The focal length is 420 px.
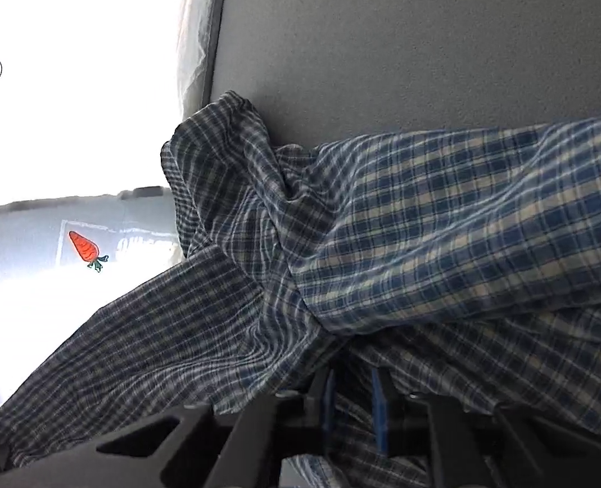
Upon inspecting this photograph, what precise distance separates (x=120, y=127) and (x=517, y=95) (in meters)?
0.455

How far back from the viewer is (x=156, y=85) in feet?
1.545

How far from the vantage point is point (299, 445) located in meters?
0.089

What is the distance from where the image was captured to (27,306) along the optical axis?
1.601 feet

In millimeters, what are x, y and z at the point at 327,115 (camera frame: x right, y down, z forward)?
(16, -84, 263)

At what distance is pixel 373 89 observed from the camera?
219mm

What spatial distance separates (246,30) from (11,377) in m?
0.576

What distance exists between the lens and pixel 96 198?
485 millimetres

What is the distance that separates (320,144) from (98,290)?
42.7cm

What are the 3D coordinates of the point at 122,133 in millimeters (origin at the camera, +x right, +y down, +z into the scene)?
(-221, -137, 470)

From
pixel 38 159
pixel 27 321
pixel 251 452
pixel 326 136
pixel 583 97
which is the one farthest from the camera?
pixel 27 321

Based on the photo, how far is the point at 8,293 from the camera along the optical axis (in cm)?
46.5

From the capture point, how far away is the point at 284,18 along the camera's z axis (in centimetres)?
30.9

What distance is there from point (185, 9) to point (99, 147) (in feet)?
0.655

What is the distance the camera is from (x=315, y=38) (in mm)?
271

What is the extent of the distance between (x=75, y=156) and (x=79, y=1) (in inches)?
7.38

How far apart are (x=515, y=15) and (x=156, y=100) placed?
1.453 ft

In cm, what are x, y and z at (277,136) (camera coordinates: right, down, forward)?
(-2.0, -8.6, 32.9)

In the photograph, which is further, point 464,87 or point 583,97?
point 464,87

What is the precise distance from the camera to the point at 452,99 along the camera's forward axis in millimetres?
170

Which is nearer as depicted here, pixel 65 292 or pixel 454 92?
pixel 454 92

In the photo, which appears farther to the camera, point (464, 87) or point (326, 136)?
point (326, 136)

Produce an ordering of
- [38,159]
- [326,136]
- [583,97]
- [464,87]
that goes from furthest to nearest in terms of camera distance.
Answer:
[38,159]
[326,136]
[464,87]
[583,97]
